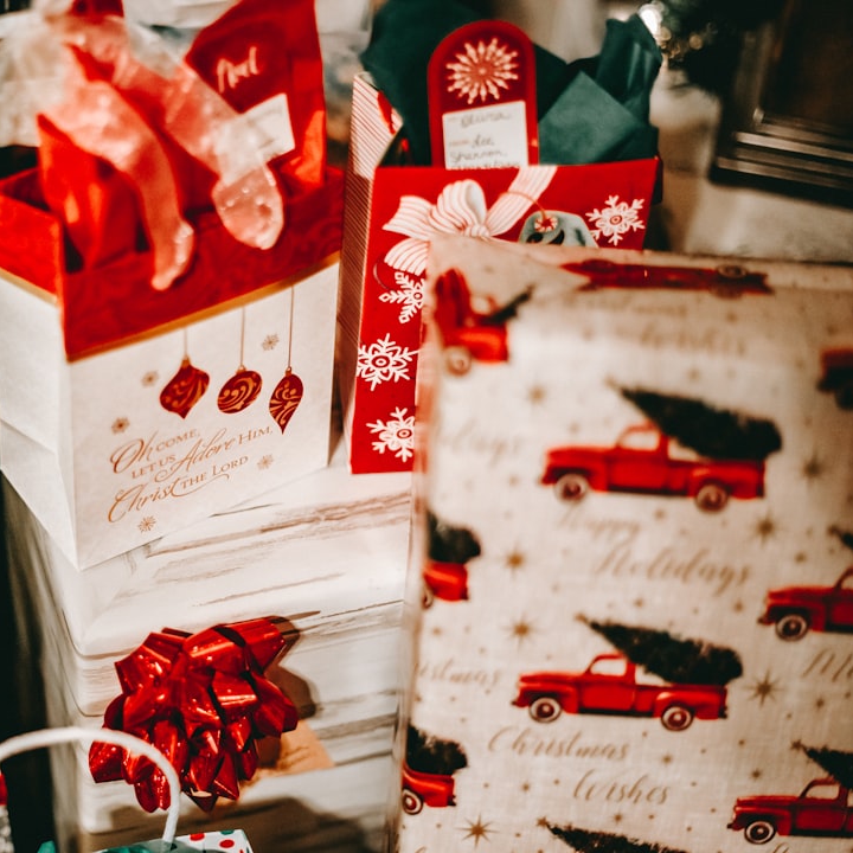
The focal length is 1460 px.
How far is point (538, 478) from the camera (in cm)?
62.5
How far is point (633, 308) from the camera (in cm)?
61.7
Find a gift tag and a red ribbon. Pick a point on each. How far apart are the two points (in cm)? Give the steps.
Gift tag: at (482, 97), depth: about 77.1 cm
Red ribbon: at (196, 711), depth: about 73.5 cm
Gap across the image: about 35.1 cm
Depth gap = 77.1 - 73.5 = 3.6 cm
Total distance = sqrt(gap across the image^2 + depth gap^2) = sqrt(35.1^2 + 3.6^2) = 35.3 cm
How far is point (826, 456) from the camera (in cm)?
61.4
